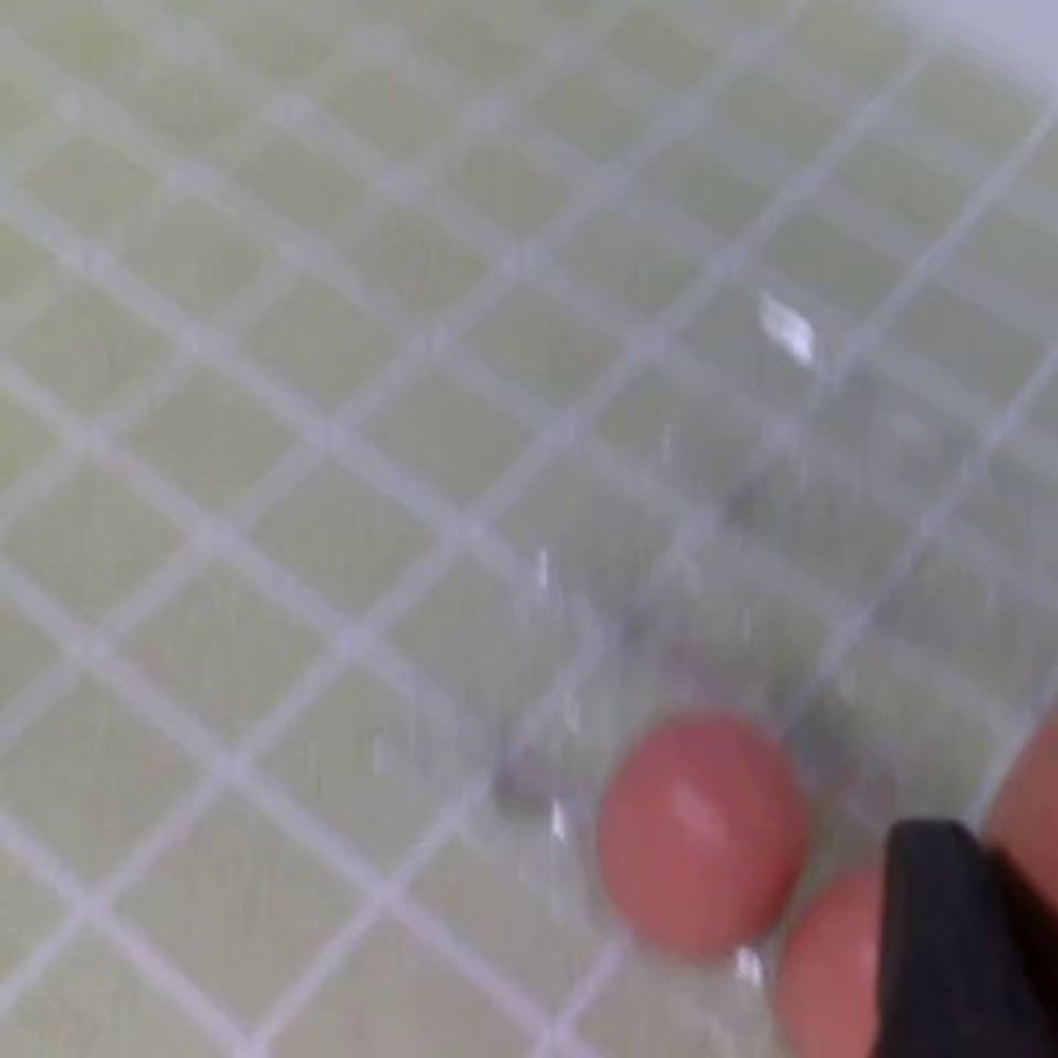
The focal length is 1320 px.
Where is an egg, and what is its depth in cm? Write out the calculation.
Position in the image: (702, 816)
Opposite edges: (703, 713), (703, 957)
Apparent size = 957 - 713 = 244 px
Real size ≈ 4.9 cm
Depth = focal length · real size / apparent size = 1320 · 4.9 / 244 = 26.5 cm
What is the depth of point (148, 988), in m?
0.281
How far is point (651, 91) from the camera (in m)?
0.426
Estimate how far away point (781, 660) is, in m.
0.334
